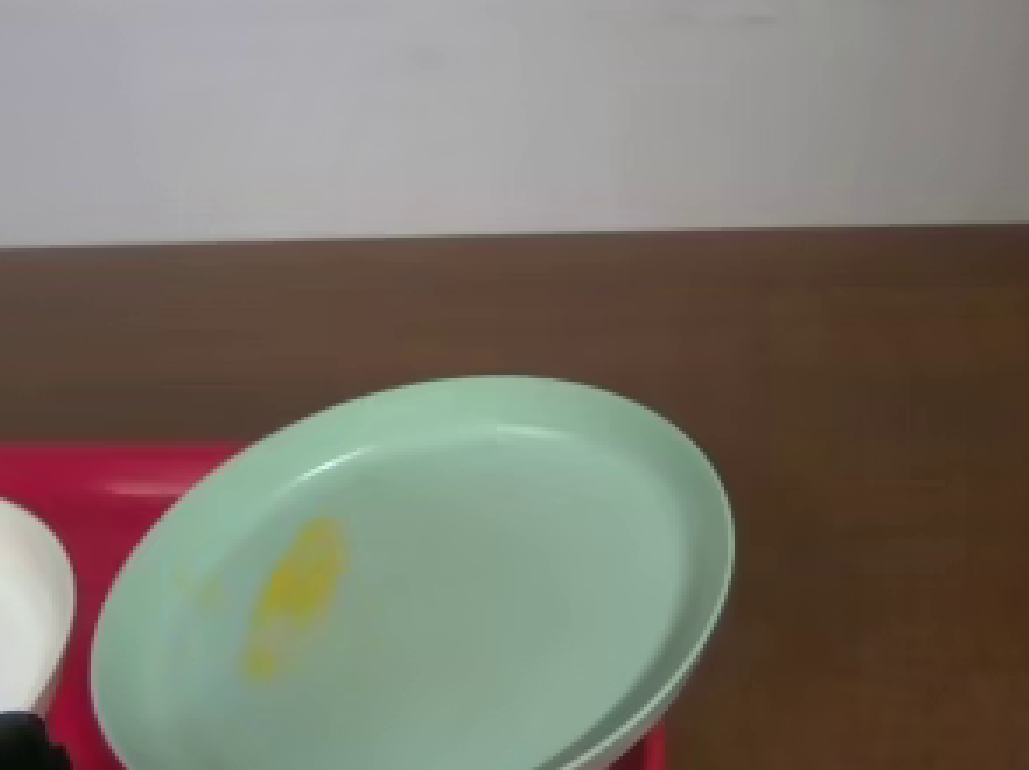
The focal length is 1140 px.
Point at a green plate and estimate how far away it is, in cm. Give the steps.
Position in the image: (411, 610)
Opposite edges: (103, 720), (731, 511)
Size in the image = sqrt((731 - 103)^2 + (720 - 511)^2) = 662 px
Real size ≈ 18.4 cm
Depth = focal length * real size / size in the image = 1140 * 18.4 / 662 = 31.7 cm
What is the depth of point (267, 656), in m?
0.335
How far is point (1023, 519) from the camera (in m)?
0.398
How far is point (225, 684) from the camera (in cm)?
32.6
